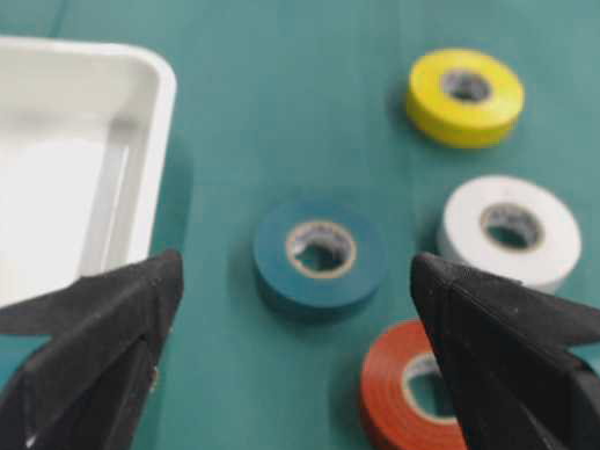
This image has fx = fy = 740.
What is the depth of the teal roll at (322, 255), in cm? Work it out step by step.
Physical span ≈ 6.8 cm
Opposite edges: (257, 271), (380, 242)
Span in the image = √((380 - 257)² + (271 - 242)²) = 126 px
Distance from the camera = focal length × physical span / span in the image = 740 × 6.8 / 126 = 39.9 cm
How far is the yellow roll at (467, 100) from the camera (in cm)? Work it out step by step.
Physical span ≈ 7.0 cm
Opposite edges: (410, 81), (518, 117)
Span in the image = √((518 - 410)² + (117 - 81)²) = 114 px
Distance from the camera = focal length × physical span / span in the image = 740 × 7.0 / 114 = 45.4 cm
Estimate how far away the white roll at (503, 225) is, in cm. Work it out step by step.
Physical span ≈ 7.6 cm
Opposite edges: (445, 205), (581, 252)
Span in the image = √((581 - 445)² + (252 - 205)²) = 144 px
Distance from the camera = focal length × physical span / span in the image = 740 × 7.6 / 144 = 39.1 cm
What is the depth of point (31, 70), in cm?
43.0
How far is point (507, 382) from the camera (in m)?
0.115
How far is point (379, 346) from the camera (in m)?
0.349
